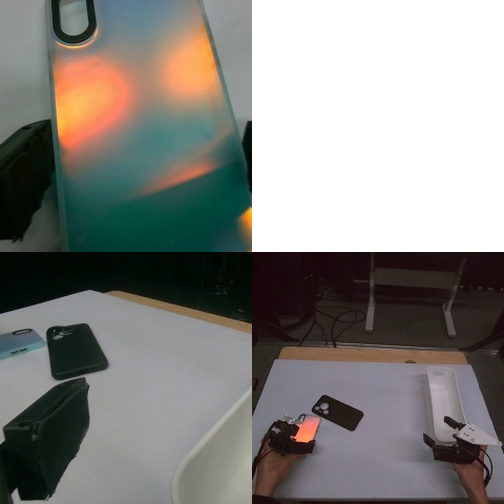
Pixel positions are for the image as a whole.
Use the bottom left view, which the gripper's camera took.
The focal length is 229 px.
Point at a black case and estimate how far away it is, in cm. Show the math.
Location: (75, 350)
Endpoints: (50, 355), (98, 343)
Size in the image = √((98 - 50)² + (355 - 343)²) = 49 px
True size ≈ 7.3 cm
Depth = focal length × true size / size in the image = 229 × 7.3 / 49 = 34.1 cm
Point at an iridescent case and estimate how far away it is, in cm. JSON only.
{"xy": [6, 341], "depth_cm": 37.7}
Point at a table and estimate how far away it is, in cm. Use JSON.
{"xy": [149, 373], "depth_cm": 32.1}
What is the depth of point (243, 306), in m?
2.00
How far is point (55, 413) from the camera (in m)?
0.07
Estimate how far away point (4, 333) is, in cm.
42.9
